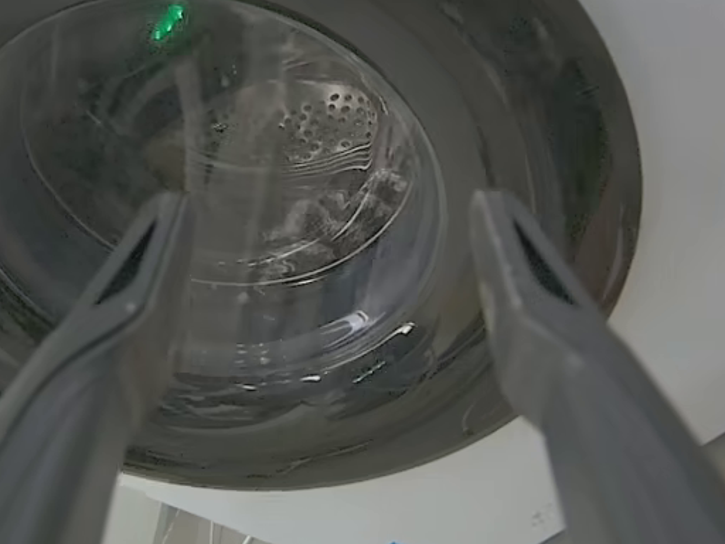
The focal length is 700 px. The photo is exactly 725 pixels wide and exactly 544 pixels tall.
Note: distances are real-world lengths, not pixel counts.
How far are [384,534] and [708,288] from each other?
14.94 inches

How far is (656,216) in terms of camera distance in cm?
44.6

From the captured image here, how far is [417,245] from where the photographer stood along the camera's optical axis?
0.454 metres

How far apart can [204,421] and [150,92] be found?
0.843 ft

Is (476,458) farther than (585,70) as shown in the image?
Yes

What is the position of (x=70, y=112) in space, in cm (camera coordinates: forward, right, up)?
(42.5, -18.4, 10.0)

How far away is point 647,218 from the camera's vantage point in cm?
44.8

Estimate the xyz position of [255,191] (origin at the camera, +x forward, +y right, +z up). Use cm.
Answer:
(47.7, -7.3, 5.5)

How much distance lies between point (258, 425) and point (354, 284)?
0.454ft

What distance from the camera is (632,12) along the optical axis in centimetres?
35.4

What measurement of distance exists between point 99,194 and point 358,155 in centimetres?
18.2

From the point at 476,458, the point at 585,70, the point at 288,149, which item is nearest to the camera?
the point at 585,70

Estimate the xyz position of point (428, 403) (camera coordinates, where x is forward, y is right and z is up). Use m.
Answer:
(0.510, 0.045, -0.090)

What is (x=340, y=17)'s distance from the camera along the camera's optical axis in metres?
0.333

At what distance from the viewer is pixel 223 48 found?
0.400 metres

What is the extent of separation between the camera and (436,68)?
13.56 inches

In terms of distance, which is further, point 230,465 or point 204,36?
point 230,465

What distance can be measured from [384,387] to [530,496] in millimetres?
225

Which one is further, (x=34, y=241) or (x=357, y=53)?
(x=34, y=241)

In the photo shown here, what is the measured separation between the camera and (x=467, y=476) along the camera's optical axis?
2.086 ft

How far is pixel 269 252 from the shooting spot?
1.679 feet

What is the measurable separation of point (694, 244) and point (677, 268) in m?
0.021

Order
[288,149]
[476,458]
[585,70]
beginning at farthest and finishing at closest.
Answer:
[476,458]
[288,149]
[585,70]
